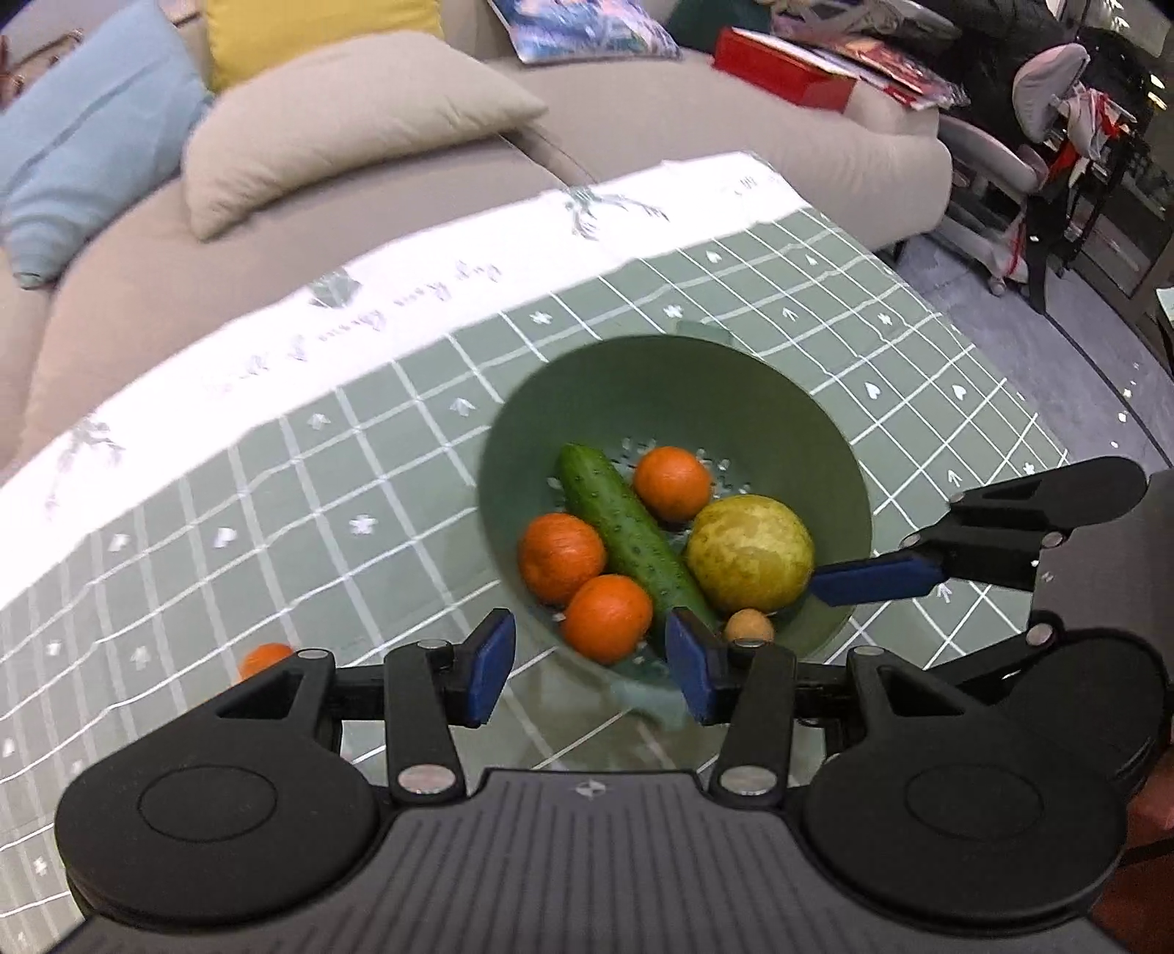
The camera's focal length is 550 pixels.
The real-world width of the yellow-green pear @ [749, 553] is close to 6.8 cm.
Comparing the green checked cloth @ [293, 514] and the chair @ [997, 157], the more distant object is the chair.
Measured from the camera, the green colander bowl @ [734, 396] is 31.8 cm away.
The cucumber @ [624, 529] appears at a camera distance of 28.7 cm.
